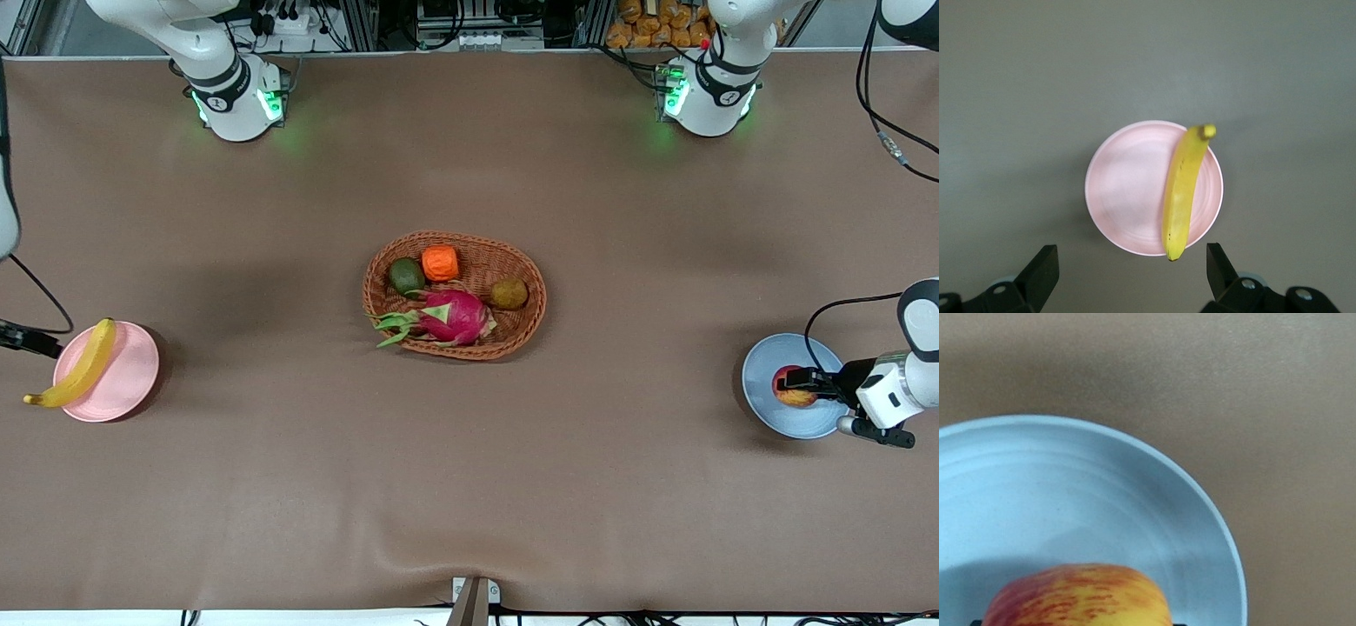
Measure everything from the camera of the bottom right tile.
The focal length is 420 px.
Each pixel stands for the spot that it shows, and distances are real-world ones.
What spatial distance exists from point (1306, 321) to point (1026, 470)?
157mm

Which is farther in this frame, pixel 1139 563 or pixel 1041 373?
pixel 1139 563

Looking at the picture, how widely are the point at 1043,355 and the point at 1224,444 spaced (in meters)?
0.10

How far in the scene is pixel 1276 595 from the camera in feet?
0.79

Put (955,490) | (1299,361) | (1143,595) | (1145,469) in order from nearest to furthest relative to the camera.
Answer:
(1143,595), (955,490), (1145,469), (1299,361)

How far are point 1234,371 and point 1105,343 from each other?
0.215 feet

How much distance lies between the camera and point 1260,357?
0.21 meters

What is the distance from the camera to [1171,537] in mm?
194

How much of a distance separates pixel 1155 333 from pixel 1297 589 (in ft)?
0.54

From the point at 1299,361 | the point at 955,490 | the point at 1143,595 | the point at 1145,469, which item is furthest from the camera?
the point at 1299,361

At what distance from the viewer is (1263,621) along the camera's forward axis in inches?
9.45

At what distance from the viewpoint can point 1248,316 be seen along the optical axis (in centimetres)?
20.7

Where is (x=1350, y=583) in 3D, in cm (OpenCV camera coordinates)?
(12.3, 7.0, 26.4)

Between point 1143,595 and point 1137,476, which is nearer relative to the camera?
point 1143,595

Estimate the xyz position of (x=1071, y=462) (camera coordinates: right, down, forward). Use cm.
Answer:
(-3.1, -0.3, 16.9)

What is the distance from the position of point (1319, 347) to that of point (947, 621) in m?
0.22

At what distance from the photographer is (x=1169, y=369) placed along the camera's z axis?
19.3 centimetres

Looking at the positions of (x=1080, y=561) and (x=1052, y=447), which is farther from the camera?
(x=1080, y=561)

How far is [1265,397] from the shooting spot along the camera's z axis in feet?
0.71

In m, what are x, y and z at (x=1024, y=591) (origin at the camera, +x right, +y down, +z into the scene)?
(-0.036, 0.036, 0.119)

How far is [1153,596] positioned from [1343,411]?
170mm

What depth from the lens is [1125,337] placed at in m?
0.18

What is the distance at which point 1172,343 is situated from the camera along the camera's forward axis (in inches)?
7.57
